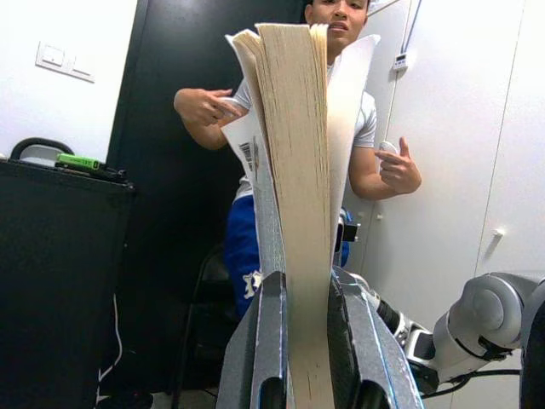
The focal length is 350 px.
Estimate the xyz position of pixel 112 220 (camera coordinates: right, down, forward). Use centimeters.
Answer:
(-40.7, 4.6, 87.1)

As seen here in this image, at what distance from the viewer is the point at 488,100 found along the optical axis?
88.0cm

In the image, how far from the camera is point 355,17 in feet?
3.105

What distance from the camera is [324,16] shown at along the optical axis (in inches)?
37.35

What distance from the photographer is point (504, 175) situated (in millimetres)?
827

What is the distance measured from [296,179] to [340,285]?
0.030 metres

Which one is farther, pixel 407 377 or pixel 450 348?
pixel 450 348

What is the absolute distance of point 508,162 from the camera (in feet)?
2.699

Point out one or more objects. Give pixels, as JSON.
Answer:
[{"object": "black case", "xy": [60, 256]}]

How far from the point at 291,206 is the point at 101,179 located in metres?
0.980

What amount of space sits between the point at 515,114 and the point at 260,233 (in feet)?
3.044

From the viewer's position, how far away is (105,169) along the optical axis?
3.329ft

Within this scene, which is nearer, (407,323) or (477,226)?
(407,323)

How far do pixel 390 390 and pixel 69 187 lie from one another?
3.037 ft

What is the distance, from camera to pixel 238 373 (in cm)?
6.7

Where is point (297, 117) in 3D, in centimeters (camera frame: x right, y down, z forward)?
(0.6, -2.2, 9.2)

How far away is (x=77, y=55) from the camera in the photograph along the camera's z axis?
1242 mm

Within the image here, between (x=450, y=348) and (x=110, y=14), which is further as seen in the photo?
(x=110, y=14)
